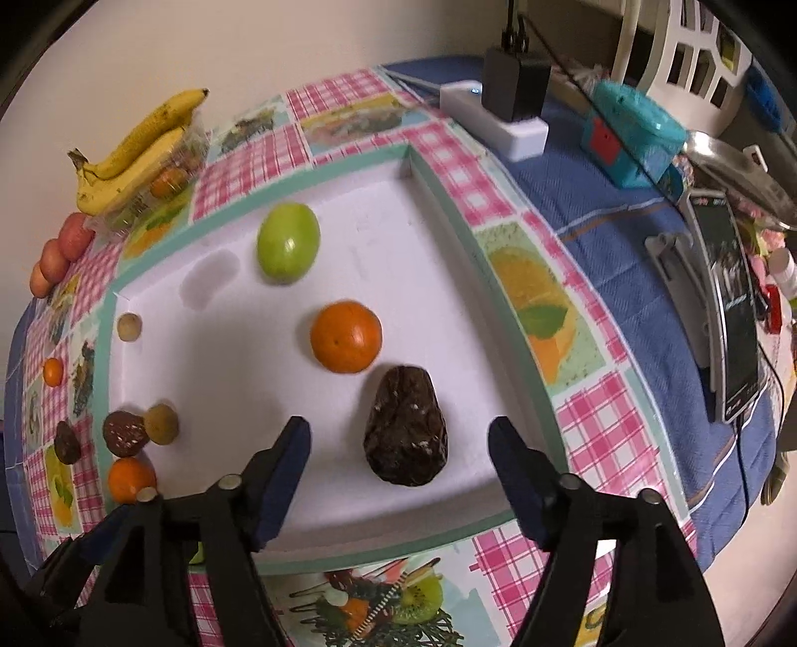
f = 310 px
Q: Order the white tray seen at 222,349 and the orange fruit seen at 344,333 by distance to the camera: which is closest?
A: That's the orange fruit.
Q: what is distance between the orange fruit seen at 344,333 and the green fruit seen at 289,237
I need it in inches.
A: approx 2.7 inches
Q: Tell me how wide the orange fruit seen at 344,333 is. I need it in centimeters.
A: About 3.4 centimeters across.
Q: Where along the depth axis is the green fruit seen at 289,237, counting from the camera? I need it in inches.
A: It's roughly 6.1 inches from the lens.
